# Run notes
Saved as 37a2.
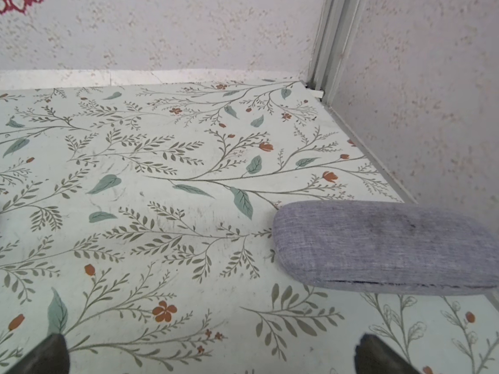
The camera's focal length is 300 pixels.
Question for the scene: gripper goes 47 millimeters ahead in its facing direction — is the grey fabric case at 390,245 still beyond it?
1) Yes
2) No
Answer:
1
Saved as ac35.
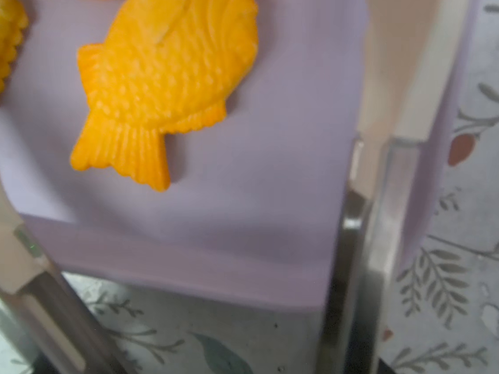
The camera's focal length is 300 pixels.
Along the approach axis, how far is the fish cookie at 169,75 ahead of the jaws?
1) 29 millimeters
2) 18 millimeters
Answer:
2
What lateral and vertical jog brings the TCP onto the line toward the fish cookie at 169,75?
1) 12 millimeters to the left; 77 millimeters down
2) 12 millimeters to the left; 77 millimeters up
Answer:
2
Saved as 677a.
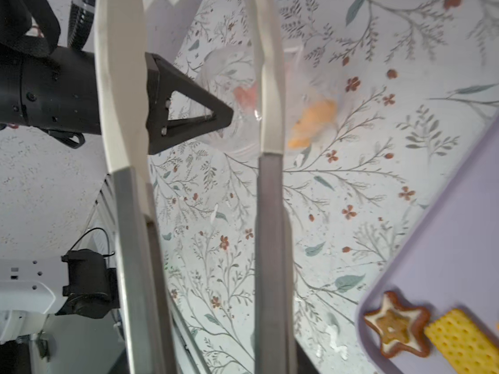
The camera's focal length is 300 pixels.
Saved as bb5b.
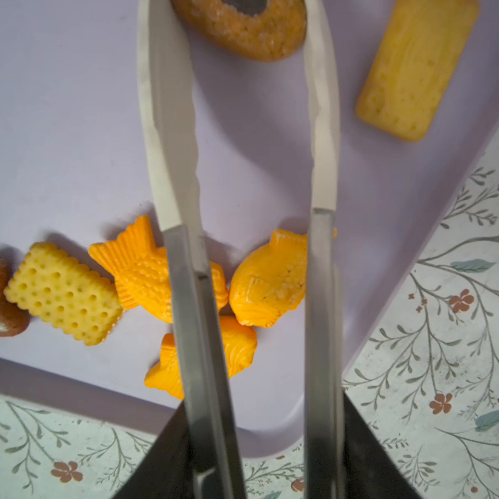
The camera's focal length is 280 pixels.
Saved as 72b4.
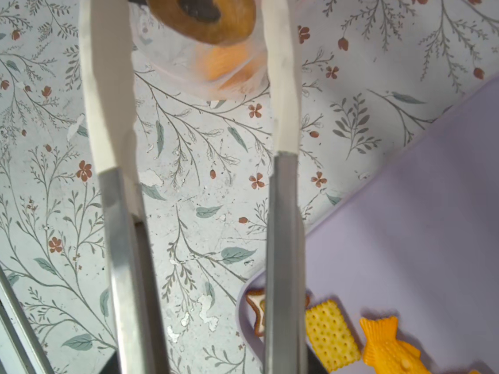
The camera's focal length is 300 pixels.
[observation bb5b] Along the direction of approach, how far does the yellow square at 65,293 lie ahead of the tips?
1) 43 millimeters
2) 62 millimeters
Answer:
1
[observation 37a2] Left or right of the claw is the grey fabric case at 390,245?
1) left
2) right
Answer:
2
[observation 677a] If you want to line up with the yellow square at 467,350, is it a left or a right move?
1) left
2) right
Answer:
2
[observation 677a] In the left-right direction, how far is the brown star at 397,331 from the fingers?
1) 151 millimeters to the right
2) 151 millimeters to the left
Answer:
1
